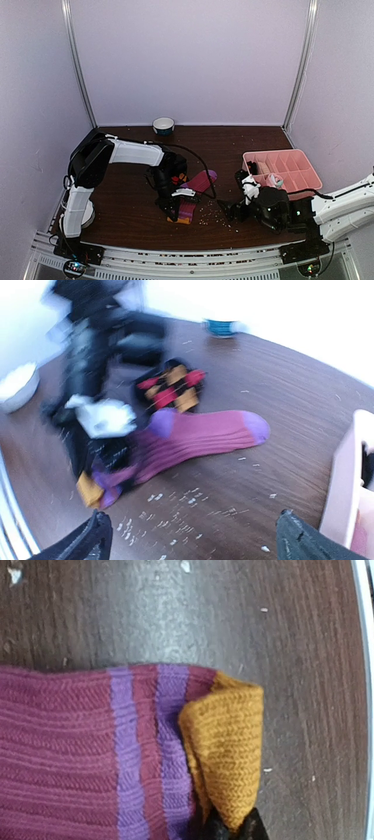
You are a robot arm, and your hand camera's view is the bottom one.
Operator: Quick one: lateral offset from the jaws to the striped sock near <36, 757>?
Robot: Best guess: 4.6 cm left.
